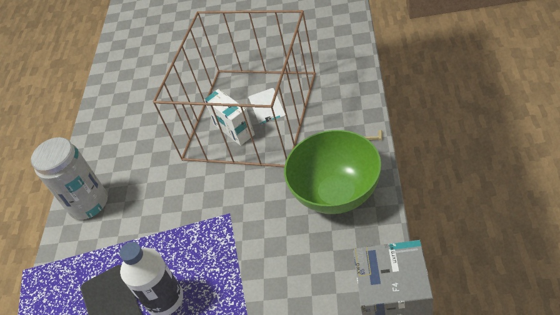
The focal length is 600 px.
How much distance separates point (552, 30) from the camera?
2074 mm

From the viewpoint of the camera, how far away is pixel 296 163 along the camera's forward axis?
102.6 centimetres

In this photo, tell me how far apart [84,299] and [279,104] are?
19.91 inches

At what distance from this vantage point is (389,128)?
43.04 inches

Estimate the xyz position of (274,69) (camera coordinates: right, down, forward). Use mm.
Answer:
(-12, -183, 1255)

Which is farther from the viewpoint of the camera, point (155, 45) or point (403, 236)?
point (155, 45)

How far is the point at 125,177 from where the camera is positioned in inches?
44.88

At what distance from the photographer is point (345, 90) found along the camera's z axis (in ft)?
3.858

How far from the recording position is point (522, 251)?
157.7cm

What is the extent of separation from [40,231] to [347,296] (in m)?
1.351

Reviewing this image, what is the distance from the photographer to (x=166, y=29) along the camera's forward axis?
1417mm

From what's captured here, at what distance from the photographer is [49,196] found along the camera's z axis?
2.024 metres

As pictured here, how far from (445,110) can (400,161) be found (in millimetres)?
250

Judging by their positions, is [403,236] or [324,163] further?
[324,163]

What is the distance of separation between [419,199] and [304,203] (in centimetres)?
87.0

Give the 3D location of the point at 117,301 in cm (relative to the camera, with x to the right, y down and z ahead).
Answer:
(-25.8, 22.9, 95.9)

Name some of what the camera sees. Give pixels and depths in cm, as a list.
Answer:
- bottle (150, 279): 86.0 cm
- card (265, 112): 117.7 cm
- box (229, 117): 108.5 cm
- jar (69, 178): 100.6 cm

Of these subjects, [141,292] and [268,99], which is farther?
[268,99]
